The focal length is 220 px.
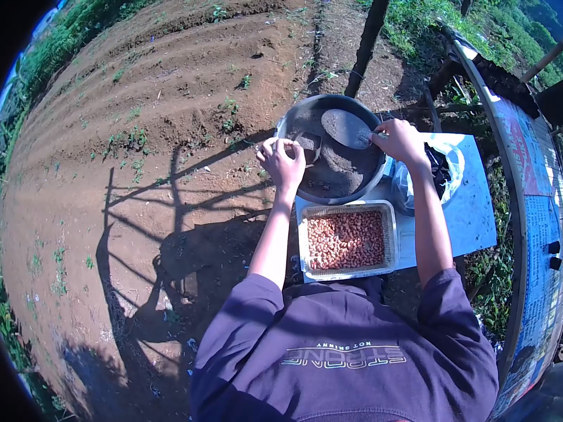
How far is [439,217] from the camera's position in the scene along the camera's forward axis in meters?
0.298

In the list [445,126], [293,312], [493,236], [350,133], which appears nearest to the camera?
[293,312]

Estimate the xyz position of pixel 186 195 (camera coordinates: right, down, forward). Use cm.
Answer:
(-64.5, -10.4, 136.2)

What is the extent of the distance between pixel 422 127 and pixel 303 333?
165.6 centimetres

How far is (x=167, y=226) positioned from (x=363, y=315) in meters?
1.260

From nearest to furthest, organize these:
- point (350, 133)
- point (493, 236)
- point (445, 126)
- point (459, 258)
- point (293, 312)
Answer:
1. point (293, 312)
2. point (350, 133)
3. point (493, 236)
4. point (459, 258)
5. point (445, 126)

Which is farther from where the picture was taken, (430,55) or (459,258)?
(430,55)

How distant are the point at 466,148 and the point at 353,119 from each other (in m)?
0.572

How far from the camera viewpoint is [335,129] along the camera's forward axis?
484 millimetres

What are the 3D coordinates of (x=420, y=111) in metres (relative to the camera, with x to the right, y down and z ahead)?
(0.965, -0.732, 1.196)

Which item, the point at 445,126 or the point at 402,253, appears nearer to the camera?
the point at 402,253

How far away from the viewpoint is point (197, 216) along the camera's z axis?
1258mm

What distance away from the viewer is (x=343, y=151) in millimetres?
558

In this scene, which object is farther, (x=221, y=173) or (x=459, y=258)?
(x=221, y=173)

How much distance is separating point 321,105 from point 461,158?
0.442 m

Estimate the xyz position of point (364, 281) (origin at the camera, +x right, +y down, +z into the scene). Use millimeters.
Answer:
(233, 203, 568)

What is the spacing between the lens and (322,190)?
0.512 m

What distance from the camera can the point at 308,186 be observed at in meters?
0.519

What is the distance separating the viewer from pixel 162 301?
4.000 ft

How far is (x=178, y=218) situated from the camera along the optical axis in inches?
49.70

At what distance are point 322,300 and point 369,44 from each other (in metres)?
1.129

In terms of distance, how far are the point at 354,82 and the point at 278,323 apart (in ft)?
4.273

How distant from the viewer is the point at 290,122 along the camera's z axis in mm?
568
